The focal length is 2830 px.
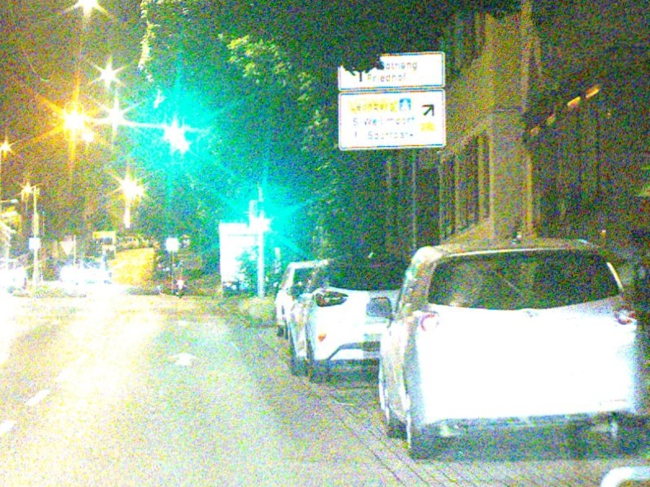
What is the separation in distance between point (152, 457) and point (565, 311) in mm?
3312

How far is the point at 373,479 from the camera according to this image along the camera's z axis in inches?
752

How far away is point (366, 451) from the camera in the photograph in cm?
2180

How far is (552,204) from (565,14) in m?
2.99

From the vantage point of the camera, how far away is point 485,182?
2198 inches

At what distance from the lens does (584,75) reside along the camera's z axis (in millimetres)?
41095

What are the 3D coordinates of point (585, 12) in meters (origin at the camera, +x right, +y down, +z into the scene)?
(3.76, -3.31, 41.23)

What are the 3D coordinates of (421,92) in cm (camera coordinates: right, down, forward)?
(132, -206, 3897)

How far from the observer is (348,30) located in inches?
1521

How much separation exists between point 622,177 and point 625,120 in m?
1.40

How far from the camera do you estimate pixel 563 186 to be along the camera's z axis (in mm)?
44358

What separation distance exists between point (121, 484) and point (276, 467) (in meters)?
1.87

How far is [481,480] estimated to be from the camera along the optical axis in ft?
63.7

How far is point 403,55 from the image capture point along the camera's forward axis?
128 feet

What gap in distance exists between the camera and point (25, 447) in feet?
73.8

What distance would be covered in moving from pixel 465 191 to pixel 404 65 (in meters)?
24.7

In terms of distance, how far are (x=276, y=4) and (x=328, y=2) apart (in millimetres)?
1129

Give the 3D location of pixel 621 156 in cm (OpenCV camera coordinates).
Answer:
(400, -117, 3851)
